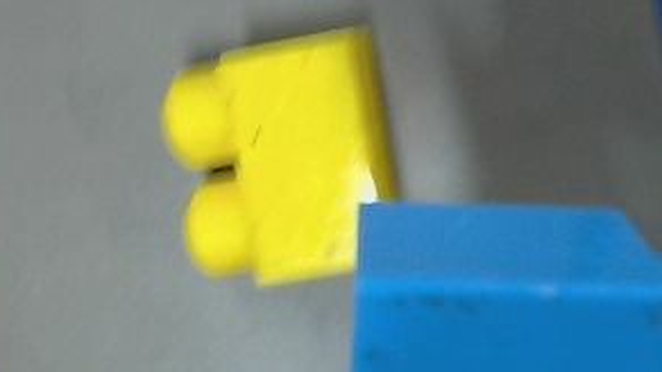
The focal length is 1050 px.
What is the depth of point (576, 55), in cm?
31.3
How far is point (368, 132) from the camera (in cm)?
28.7
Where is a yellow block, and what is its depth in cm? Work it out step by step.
Pixel: (286, 114)
Opposite edges: (261, 46), (302, 281)
Size in the image = √((302 - 261)² + (281 - 46)²) = 239 px
Real size ≈ 6.5 cm
Distance = focal length · real size / size in the image = 1050 · 6.5 / 239 = 28.6 cm
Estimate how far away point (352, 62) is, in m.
0.284
